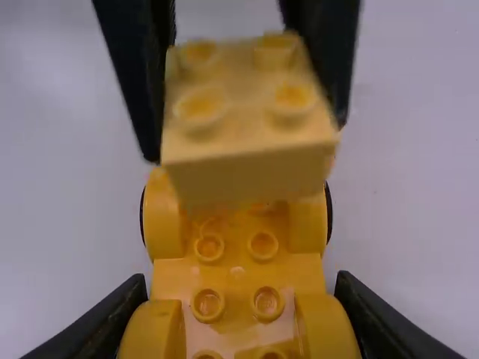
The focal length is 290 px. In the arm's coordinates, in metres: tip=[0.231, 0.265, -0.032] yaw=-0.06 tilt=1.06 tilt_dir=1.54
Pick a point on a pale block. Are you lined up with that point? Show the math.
Pale block: at (243, 143)
Going straight down, the gripper lands at: (242, 290)
Offset right in the image ≈ 0.004 m
Offset up in the image ≈ 0.011 m
Image right, in the arm's axes = (cos(yaw), sin(yaw)) = (cos(-0.06), sin(-0.06)) = (0.998, -0.060)
Image up, in the arm's axes = (-sin(yaw), cos(yaw)) = (0.060, 0.998)
Move = offset right × image right + offset up × image up = 0.004 × (0.998, -0.060) + 0.011 × (0.060, 0.998) = (0.005, 0.011) m
New position = tip + move = (0.231, 0.265) + (0.005, 0.011) = (0.236, 0.276) m
Distance to move = √(0.005² + 0.011²) = 0.012 m
Lined up (within 0.02 m)? 0.012 < 0.02, so yes
